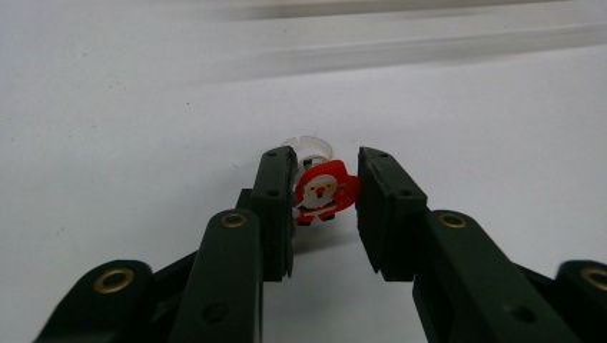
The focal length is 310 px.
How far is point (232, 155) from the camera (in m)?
0.13
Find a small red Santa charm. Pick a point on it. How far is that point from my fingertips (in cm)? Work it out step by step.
Where the fingertips would meet: at (331, 177), depth ≈ 11.2 cm
Small red Santa charm: at (327, 189), depth ≈ 9.8 cm
Forward = object depth − fingertip depth = 9.8 − 11.2 = -1.4 cm
Right of the fingertips ≈ -0.3 cm
Down from the fingertips ≈ 0.4 cm
Distance = √(forward² + right² + down²) = √((-1.4)² + (-0.3)² + 0.4²) = 1.5 cm
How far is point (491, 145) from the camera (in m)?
0.15
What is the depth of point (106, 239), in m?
0.11
